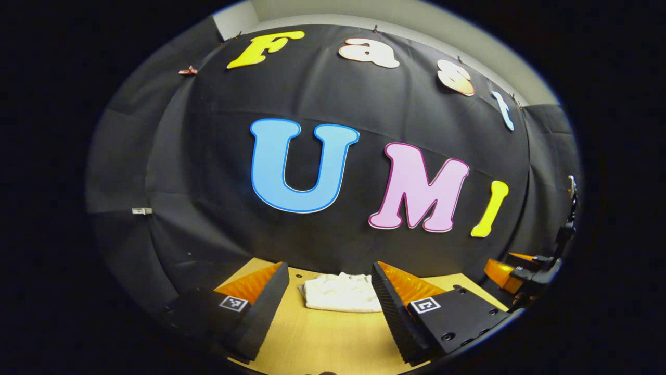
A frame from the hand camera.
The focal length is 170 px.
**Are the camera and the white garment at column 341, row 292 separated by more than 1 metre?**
Nope.

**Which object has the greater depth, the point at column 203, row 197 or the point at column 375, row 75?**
point at column 203, row 197

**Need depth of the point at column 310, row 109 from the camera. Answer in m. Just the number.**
0.437

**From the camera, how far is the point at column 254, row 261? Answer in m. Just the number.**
0.613

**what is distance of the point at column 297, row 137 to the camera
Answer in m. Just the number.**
0.448

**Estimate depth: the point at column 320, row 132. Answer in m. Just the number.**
0.440

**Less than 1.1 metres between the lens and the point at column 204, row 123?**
Yep.

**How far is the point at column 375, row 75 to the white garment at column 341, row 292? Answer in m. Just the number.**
0.878

